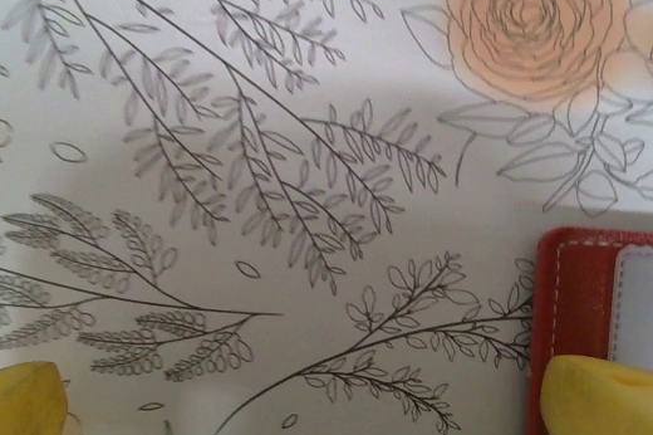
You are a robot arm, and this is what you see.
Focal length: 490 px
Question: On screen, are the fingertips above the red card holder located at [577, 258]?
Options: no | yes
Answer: no

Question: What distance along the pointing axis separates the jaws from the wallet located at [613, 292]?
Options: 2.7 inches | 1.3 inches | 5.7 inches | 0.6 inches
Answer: 0.6 inches

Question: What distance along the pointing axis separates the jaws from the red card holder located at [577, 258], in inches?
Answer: 0.7 inches

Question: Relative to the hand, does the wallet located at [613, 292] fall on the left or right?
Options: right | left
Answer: right

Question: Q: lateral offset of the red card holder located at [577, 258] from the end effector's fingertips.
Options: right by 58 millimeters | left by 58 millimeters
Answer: right by 58 millimeters

